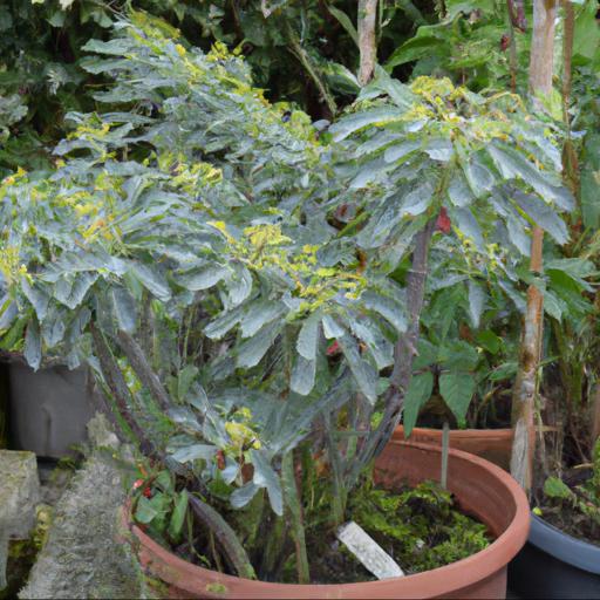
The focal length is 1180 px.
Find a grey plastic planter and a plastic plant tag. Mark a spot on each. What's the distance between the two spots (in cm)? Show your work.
Grey plastic planter: at (48, 408), depth ≈ 208.7 cm
Plastic plant tag: at (368, 551), depth ≈ 129.6 cm
Difference across the image ≈ 52.6 cm
Depth difference = 208.7 - 129.6 = 79.1 cm
Straight-line distance = sqrt(difference across the image^2 + depth difference^2) = sqrt(52.6^2 + 79.1^2) = 95.0 cm
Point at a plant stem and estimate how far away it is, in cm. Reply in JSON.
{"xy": [401, 349], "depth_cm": 125.7}
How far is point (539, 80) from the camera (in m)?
1.410
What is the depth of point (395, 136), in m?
1.102
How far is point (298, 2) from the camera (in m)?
2.107
